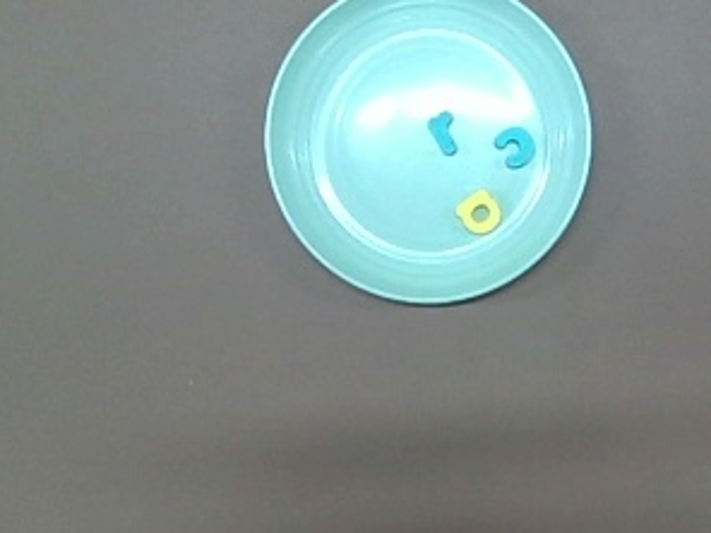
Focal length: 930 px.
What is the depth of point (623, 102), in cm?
58.5
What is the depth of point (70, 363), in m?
0.603
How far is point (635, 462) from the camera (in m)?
0.607
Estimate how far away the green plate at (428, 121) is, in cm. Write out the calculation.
True size ≈ 19.8 cm
Opposite edges: (313, 22), (544, 253)
Apparent size = √((544 - 313)² + (253 - 22)²) = 327 px
Distance from the camera = focal length · true size / apparent size = 930 · 19.8 / 327 = 56.3 cm
